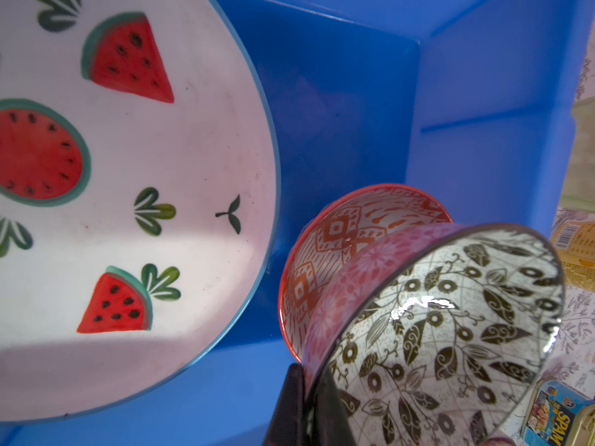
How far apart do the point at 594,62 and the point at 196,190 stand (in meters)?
0.40

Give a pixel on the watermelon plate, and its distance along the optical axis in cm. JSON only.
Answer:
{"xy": [137, 174], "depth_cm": 12.4}

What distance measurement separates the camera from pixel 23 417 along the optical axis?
11.8 centimetres

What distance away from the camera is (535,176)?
0.389 feet

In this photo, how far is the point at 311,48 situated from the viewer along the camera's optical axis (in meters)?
0.17

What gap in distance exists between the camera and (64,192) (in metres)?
0.12

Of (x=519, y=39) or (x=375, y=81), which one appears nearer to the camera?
(x=519, y=39)

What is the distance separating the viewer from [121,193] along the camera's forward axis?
124 mm

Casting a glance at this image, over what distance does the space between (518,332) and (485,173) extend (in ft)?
0.27

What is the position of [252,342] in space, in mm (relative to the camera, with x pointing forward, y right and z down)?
(188, -34, 84)

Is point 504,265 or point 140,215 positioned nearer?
point 504,265

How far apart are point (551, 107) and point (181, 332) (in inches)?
8.33

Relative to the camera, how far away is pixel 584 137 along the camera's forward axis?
160 mm

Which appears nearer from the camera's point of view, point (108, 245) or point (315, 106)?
point (108, 245)

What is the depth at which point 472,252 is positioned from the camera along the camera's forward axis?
10.3cm

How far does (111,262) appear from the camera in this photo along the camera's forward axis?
0.13m

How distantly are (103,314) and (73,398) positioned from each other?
0.04 metres

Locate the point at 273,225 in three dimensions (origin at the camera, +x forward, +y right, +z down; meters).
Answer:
(0.130, -0.012, 0.001)
